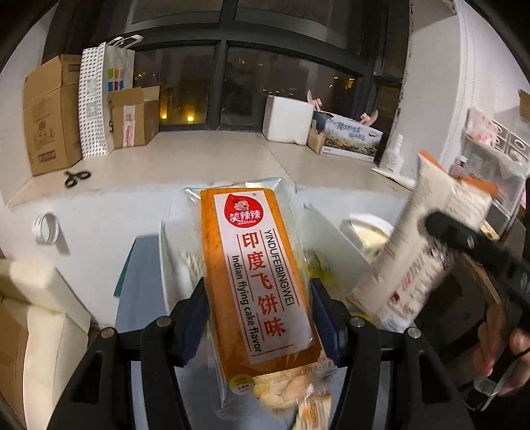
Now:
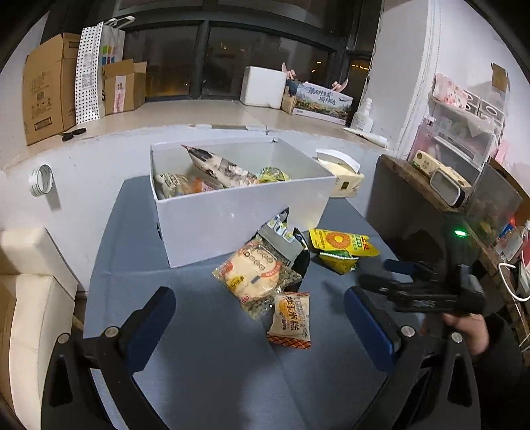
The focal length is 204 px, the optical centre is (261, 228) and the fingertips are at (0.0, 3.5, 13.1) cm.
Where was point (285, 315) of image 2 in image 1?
[308, 420]
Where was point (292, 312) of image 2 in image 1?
[314, 416]
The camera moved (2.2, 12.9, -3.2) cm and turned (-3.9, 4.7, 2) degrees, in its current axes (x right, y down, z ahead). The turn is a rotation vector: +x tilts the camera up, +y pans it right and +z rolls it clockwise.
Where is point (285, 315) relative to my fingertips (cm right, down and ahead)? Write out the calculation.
Match in image 1: (308, 420)
Lens distortion: too large to triangulate
Depth ≈ 23.3 cm
Right of the camera ≈ 3.0 cm
Down from the camera ≈ 10.6 cm
Offset = (right, down, depth) - fingertips = (3.0, 10.6, 23.3) - (0.0, 3.5, 13.1) = (3.0, 7.1, 10.2) cm
Between the fingers? no
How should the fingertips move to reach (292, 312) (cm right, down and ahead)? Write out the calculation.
Match in image 1: (314, 416)
Lens distortion: too large to triangulate
Depth ≈ 23.7 cm
Right of the camera ≈ 3.9 cm
Down from the camera ≈ 10.4 cm
Offset = (right, down, depth) - fingertips = (3.9, 10.4, 23.7) - (0.0, 3.5, 13.1) = (3.9, 6.9, 10.6) cm
Between the fingers? no
